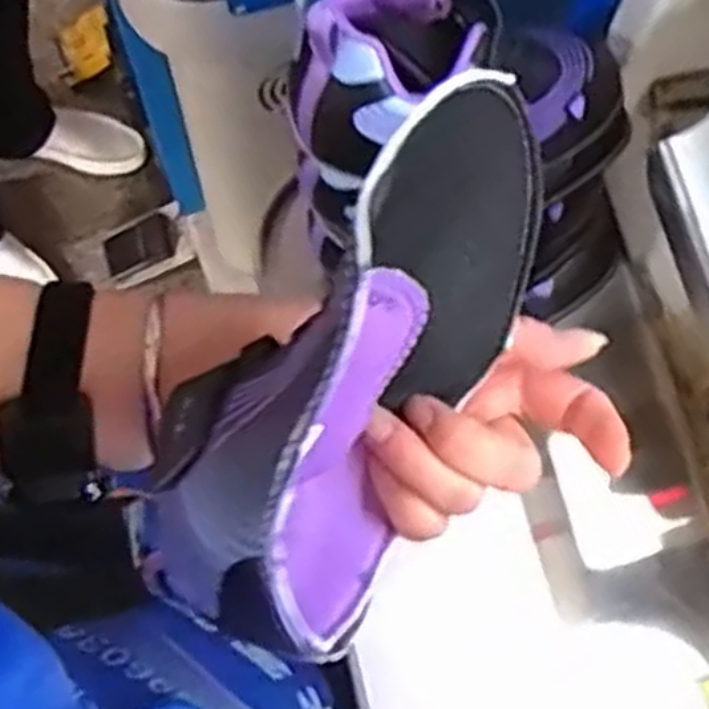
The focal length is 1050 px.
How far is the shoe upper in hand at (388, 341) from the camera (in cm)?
34.0
